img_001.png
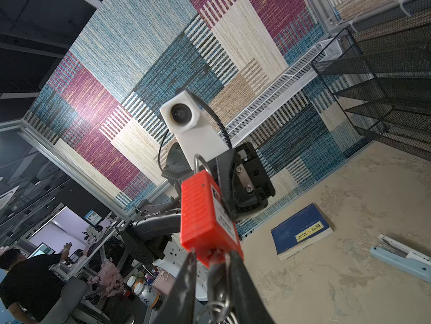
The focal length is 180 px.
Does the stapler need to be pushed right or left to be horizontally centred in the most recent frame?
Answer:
left
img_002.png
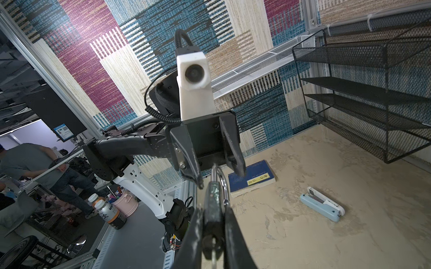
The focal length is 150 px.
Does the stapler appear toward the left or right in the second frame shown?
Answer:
right
